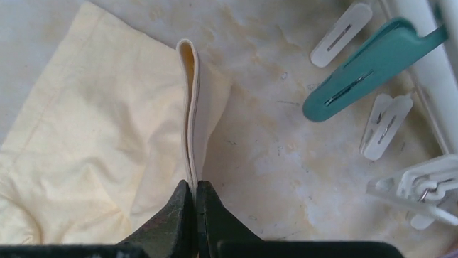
The span of the white clip at column 390, row 109 along its longest direction is 6 cm.
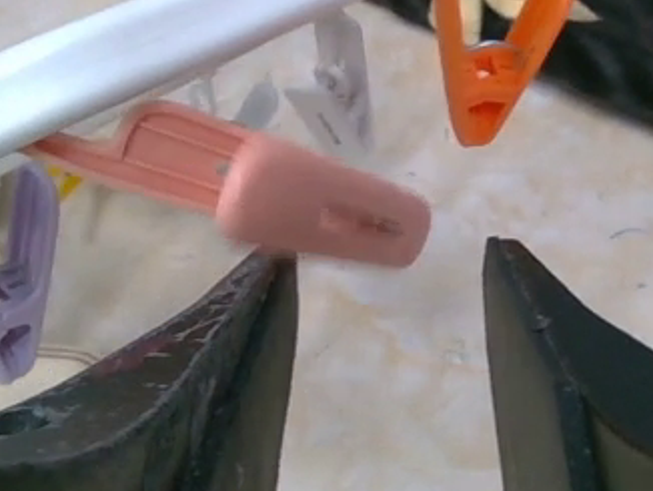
The span of the pink clip at column 295, row 203 along its longest direction is 6 cm.
